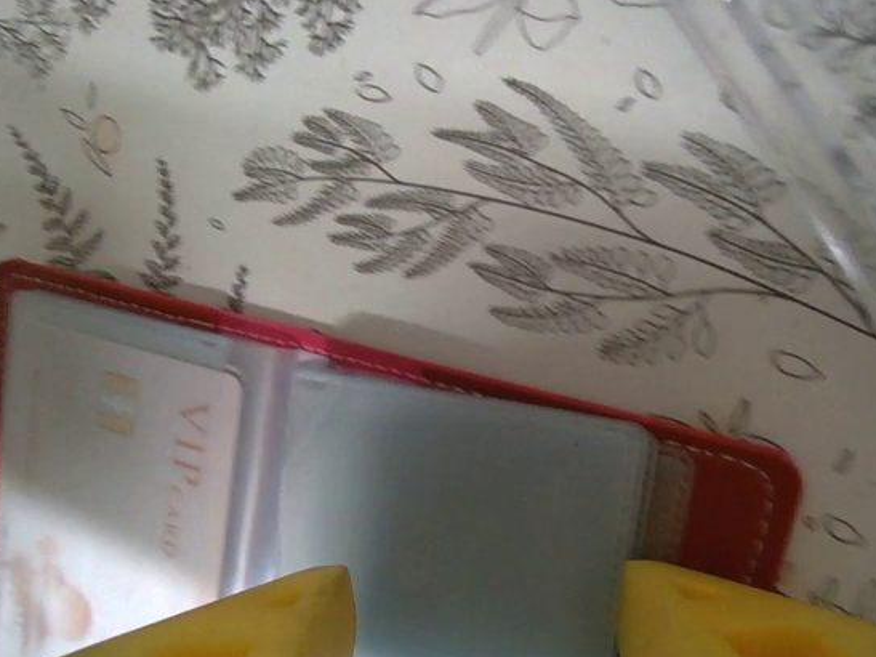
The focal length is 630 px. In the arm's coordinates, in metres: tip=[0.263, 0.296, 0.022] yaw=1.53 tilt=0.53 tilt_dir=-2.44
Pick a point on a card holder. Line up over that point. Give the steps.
Card holder: pixel (716, 483)
Spot straight below the gripper: (493, 585)
Gap right in the picture ≈ 0.031 m
Gap up in the picture ≈ 0.017 m
Picture right, in the arm's axes = (cos(yaw), sin(yaw)) = (cos(1.53), sin(1.53)) = (0.041, 0.999)
Picture up, in the arm's axes = (-sin(yaw), cos(yaw)) = (-0.999, 0.041)
Move = gap right * picture right + gap up * picture up = 0.031 * (0.041, 0.999) + 0.017 * (-0.999, 0.041) = (-0.016, 0.032) m
New position = tip + move = (0.263, 0.296) + (-0.016, 0.032) = (0.247, 0.328) m
Distance to move = sqrt((-0.016)^2 + 0.032^2) = 0.036 m
Lined up already (within 0.02 m)? 0.036 >= 0.02, so no
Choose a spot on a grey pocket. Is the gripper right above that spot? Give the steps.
Grey pocket: pixel (462, 516)
Spot straight below the gripper: (493, 585)
Gap right in the picture ≈ -0.005 m
Gap up in the picture ≈ 0.011 m
Picture right, in the arm's axes = (cos(yaw), sin(yaw)) = (cos(1.53), sin(1.53)) = (0.041, 0.999)
Picture up, in the arm's axes = (-sin(yaw), cos(yaw)) = (-0.999, 0.041)
Move = gap right * picture right + gap up * picture up = -0.005 * (0.041, 0.999) + 0.011 * (-0.999, 0.041) = (-0.011, -0.005) m
New position = tip + move = (0.263, 0.296) + (-0.011, -0.005) = (0.252, 0.291) m
Distance to move = sqrt((-0.011)^2 + (-0.005)^2) = 0.012 m
Lined up (within 0.02 m)? 0.012 < 0.02, so yes
